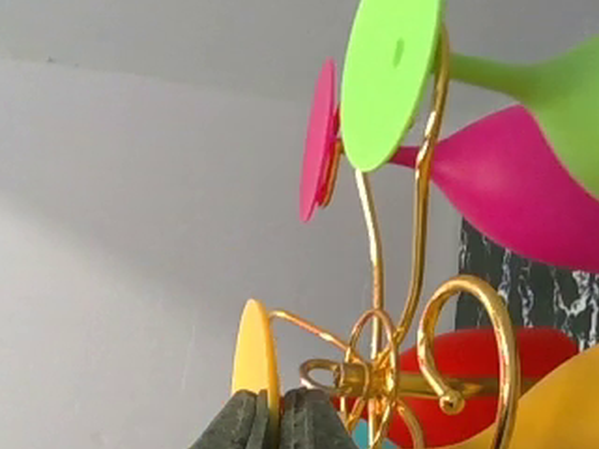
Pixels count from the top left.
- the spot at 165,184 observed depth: 883 millimetres.
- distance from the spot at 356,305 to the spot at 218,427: 815 millimetres.
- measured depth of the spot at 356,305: 920 millimetres.
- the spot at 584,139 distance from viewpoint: 247 millimetres.
